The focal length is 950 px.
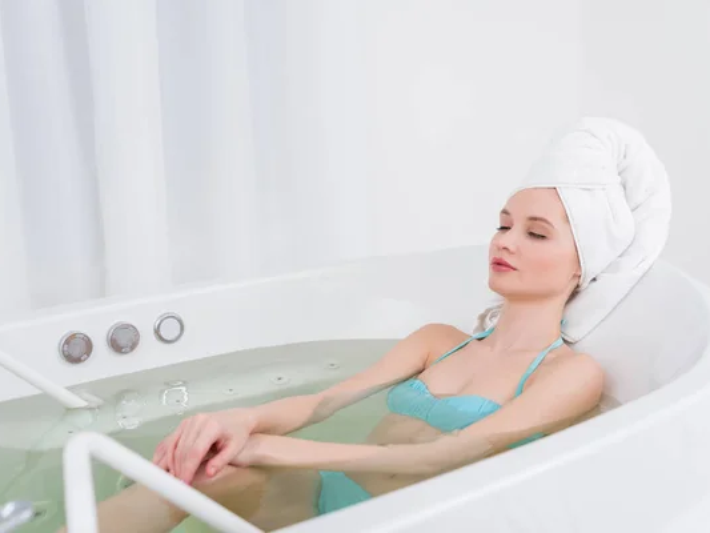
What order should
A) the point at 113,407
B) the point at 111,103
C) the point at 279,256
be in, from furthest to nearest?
1. the point at 279,256
2. the point at 111,103
3. the point at 113,407

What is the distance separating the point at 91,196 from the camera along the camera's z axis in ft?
7.23

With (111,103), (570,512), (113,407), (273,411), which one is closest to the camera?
(570,512)

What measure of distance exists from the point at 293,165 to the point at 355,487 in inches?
53.5

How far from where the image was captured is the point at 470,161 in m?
2.91

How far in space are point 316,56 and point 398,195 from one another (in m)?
0.51

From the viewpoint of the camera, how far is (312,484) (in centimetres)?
127

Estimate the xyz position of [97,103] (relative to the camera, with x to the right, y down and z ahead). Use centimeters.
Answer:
(-57, -36, 210)

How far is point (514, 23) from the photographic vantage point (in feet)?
9.49

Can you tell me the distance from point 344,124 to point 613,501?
162 centimetres

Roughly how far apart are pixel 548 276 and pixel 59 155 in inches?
46.2

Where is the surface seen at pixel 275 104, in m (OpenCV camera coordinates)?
(-0.20, -0.41, 2.41)

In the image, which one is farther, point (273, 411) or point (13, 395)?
point (13, 395)

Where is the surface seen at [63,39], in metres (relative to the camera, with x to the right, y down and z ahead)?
(-0.65, -0.51, 2.12)

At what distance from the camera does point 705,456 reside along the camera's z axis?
1223mm

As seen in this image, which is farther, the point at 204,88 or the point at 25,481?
the point at 204,88

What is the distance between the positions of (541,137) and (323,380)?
1501 millimetres

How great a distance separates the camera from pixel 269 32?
2.38 metres

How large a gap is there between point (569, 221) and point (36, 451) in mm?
918

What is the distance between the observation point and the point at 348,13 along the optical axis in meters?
2.51

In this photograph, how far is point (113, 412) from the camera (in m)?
1.63

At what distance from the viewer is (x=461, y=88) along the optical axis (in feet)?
9.35

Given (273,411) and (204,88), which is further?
(204,88)
